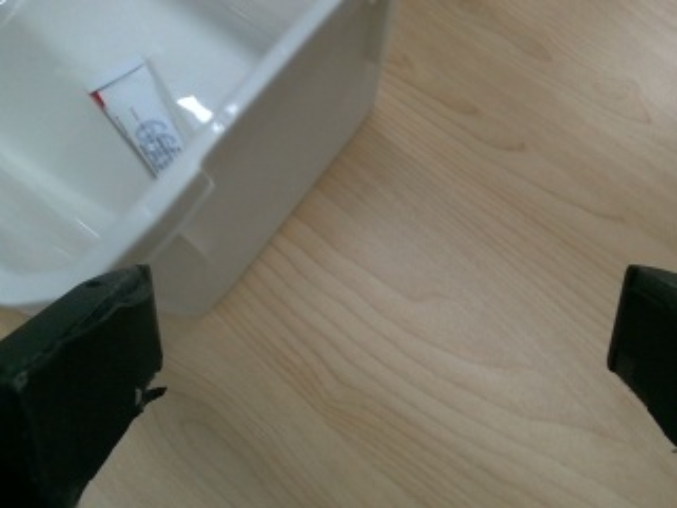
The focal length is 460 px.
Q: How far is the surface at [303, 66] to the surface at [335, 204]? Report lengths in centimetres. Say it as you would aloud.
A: Twelve centimetres.
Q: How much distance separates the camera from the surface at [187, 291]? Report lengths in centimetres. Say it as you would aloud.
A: Nineteen centimetres.
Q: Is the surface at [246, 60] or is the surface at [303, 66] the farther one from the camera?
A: The surface at [246, 60].
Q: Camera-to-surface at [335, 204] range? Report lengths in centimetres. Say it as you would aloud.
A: Twenty-four centimetres.
